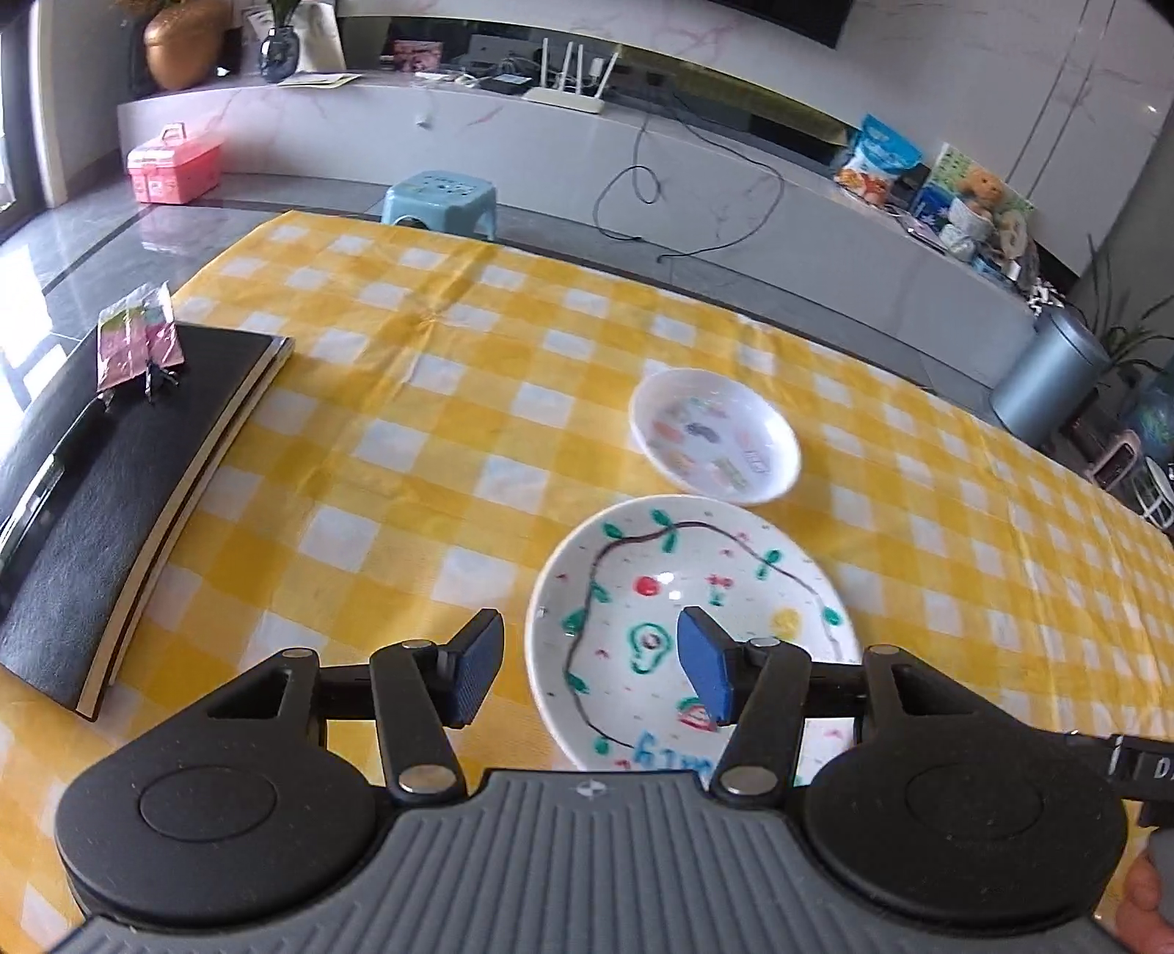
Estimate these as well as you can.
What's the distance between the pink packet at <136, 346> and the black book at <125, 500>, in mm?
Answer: around 101 millimetres
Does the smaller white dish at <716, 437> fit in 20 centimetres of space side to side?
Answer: yes
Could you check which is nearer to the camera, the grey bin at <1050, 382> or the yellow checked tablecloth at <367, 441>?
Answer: the yellow checked tablecloth
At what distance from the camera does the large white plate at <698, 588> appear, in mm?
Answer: around 230 millimetres
